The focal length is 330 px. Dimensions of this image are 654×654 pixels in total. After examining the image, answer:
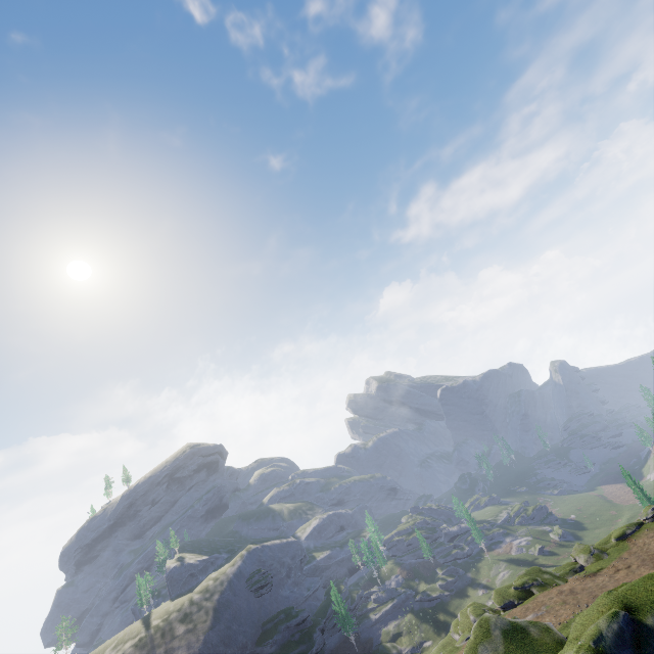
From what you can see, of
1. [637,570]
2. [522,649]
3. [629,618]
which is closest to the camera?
[629,618]

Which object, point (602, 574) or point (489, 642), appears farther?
point (602, 574)

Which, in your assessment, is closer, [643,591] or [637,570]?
[643,591]

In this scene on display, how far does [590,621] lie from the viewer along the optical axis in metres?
26.6

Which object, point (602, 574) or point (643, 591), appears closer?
point (643, 591)

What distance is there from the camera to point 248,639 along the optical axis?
79.7m

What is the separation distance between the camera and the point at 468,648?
99.7ft

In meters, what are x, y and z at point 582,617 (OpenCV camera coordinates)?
(21.42, 24.32, 27.36)

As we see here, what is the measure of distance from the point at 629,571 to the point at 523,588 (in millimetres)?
13986

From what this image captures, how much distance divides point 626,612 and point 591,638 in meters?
3.46

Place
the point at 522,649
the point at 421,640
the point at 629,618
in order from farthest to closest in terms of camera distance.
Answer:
the point at 421,640, the point at 522,649, the point at 629,618

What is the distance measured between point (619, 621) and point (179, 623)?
309ft

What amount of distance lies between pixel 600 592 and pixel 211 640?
266 feet

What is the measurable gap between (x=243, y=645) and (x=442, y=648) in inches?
1896

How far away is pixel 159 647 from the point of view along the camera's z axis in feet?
246

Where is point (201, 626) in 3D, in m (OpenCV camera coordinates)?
(-30.07, 72.06, 78.56)

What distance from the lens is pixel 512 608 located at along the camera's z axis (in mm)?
46156

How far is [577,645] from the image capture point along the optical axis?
83.9ft

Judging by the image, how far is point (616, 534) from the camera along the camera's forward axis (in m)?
53.2

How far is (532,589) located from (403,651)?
2044 inches

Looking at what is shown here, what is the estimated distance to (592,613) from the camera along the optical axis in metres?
27.0

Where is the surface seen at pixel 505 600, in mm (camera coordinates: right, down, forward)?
(25579, 39211, 46906)

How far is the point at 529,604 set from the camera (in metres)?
44.2
